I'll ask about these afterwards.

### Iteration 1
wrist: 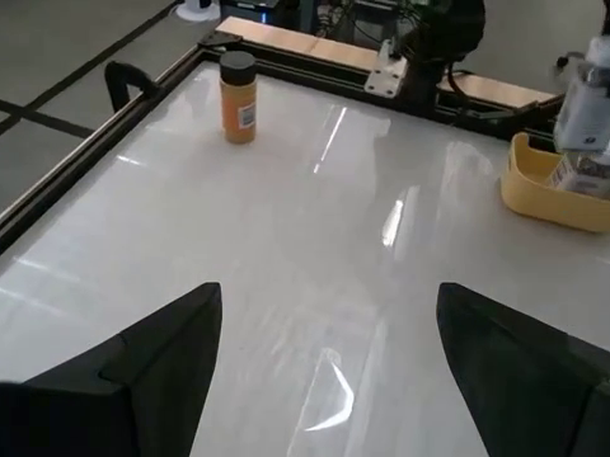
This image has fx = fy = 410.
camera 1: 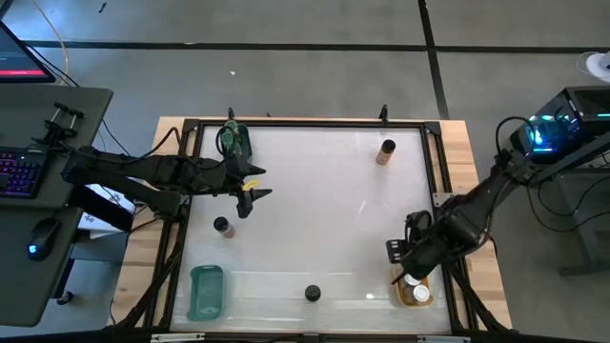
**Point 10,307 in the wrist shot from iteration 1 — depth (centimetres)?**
38.4


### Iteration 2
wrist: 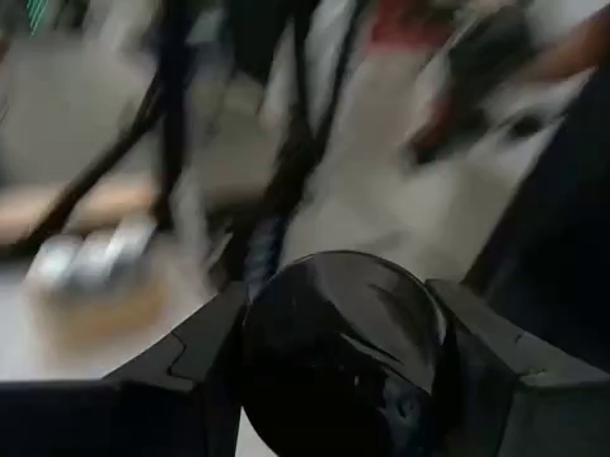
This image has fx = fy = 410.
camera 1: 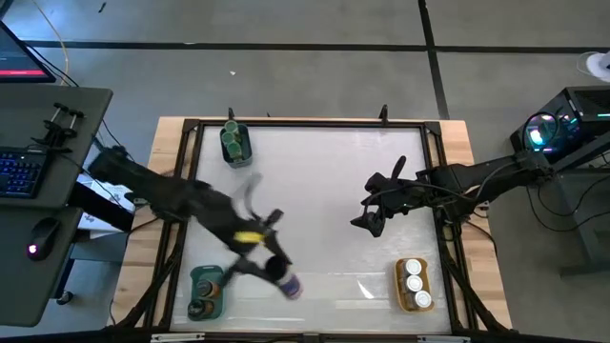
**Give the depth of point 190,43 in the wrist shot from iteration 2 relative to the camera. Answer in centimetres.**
49.2

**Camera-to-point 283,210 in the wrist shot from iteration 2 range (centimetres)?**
79.7

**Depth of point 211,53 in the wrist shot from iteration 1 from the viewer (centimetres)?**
71.2

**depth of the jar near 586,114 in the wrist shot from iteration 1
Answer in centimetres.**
40.6

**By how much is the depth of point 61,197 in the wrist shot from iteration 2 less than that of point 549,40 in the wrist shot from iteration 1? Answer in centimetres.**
224.1

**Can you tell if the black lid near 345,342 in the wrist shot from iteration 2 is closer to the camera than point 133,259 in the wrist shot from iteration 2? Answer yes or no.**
Yes.

